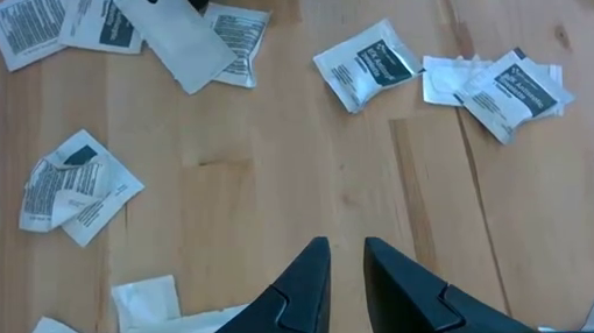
Operator: When the barcode packet seen at [370, 63] is spotted before the plain white packet seen at [195, 54] during a straight side-to-side glance across the photo, toward which side, left or right, is the glance moving?
A) right
B) left
Robot: B)
Operator: Copying the photo's arrangement of the barcode packet seen at [370, 63] and the plain white packet seen at [195, 54] onto a shelf, which side would the barcode packet seen at [370, 63] occupy, right or left?
A) right
B) left
Robot: A)
